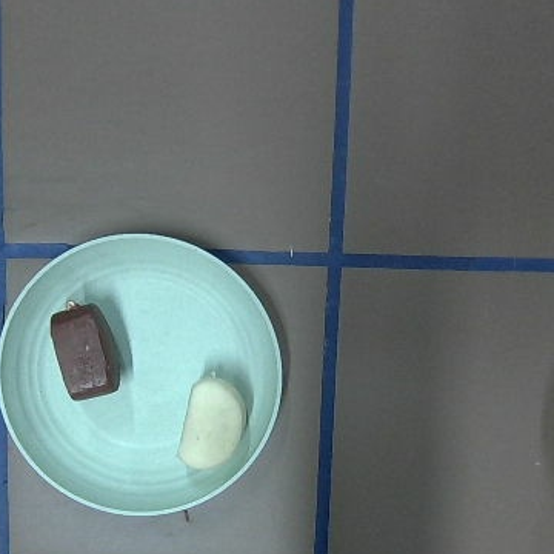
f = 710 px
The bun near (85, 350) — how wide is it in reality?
I'd put it at 0.038 meters.
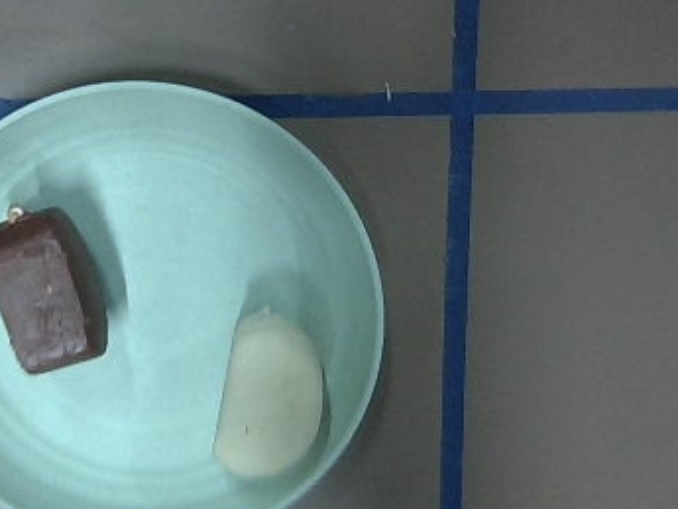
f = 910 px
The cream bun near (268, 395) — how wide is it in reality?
I'd put it at 0.040 meters.
